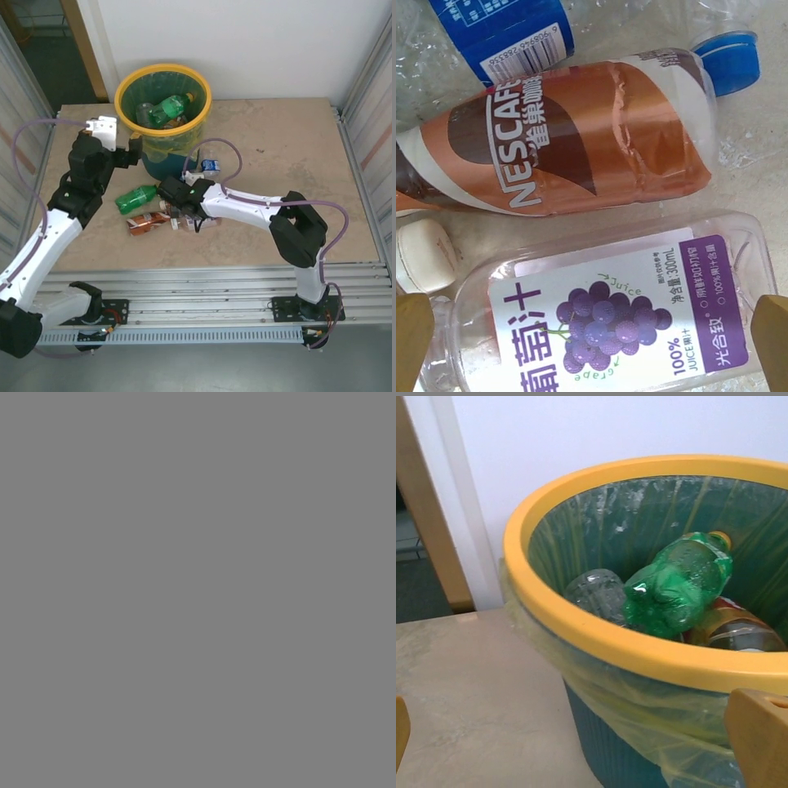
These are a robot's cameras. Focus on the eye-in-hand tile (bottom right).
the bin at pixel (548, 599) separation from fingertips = 78mm.
